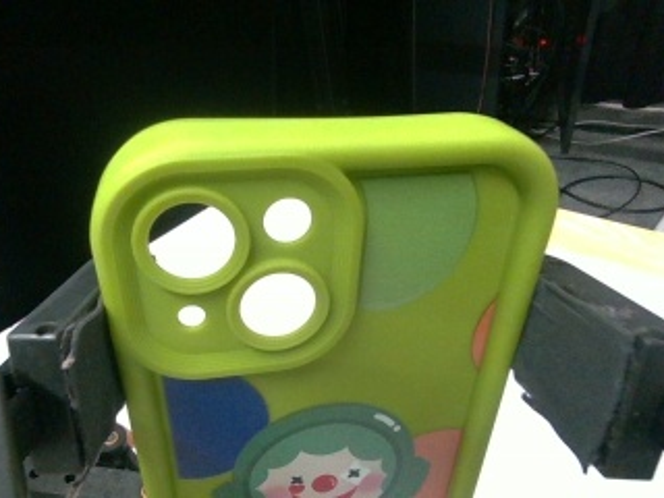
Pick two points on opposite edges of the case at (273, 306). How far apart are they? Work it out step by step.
Real size ≈ 7.3 cm
Opposite edges: (104, 306), (528, 306)
Apparent size = 528 − 104 = 424 px
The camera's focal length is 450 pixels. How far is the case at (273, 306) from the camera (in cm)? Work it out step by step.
Distance from the camera = focal length × real size / apparent size = 450 × 7.3 / 424 = 7.7 cm
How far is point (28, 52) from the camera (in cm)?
88.1
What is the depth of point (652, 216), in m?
1.311
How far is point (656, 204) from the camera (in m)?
1.350
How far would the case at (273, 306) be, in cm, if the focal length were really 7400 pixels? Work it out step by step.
Distance from the camera = focal length × real size / apparent size = 7400 × 7.3 / 424 = 127.4 cm
